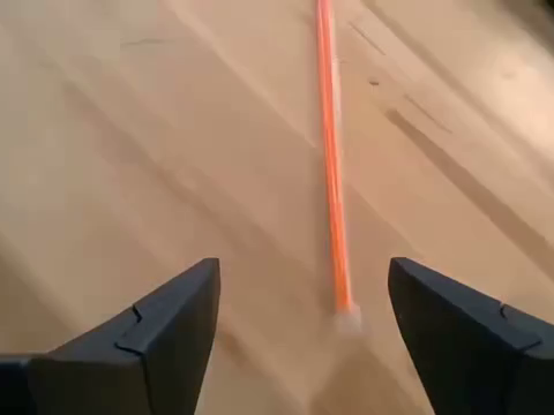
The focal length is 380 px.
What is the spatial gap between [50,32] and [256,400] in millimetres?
207

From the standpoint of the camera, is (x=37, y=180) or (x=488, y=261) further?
(x=488, y=261)

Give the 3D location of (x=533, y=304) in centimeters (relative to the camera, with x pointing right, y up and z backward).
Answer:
(13.6, -5.2, -19.5)

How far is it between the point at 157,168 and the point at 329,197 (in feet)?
0.285

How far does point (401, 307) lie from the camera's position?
0.319 feet

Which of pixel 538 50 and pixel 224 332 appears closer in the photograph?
pixel 224 332

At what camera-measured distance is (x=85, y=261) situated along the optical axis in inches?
6.57

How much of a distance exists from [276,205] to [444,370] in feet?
0.391

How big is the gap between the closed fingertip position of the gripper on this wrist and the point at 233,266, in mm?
74

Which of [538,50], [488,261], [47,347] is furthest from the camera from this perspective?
[538,50]

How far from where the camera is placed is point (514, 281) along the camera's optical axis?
0.197 m

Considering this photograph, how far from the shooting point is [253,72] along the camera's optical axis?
0.202 m

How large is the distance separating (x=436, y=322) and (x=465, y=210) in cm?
14.1

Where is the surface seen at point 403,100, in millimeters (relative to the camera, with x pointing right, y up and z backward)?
(72, 61, -212)

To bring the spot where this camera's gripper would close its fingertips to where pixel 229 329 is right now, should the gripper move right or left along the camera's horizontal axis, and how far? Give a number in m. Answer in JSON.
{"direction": "left", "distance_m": 0.032}

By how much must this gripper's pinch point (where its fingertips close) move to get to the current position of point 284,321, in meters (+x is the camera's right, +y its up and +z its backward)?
(-0.007, -0.034, -0.065)

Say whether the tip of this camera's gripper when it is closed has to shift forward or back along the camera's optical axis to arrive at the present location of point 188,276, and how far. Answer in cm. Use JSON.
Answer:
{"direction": "back", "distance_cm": 1.9}

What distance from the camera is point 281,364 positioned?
169mm

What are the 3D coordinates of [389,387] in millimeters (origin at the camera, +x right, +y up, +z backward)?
(53, -85, -174)

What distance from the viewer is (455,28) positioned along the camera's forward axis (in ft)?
0.754

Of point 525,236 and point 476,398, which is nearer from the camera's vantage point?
point 476,398

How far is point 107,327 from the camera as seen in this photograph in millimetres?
65

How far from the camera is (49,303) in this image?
6.31 inches

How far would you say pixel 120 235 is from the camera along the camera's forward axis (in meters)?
0.172

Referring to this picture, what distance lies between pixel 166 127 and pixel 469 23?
196 mm

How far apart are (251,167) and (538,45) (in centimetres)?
20.4

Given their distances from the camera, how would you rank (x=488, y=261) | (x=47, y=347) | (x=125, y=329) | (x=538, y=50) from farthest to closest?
(x=538, y=50), (x=488, y=261), (x=47, y=347), (x=125, y=329)
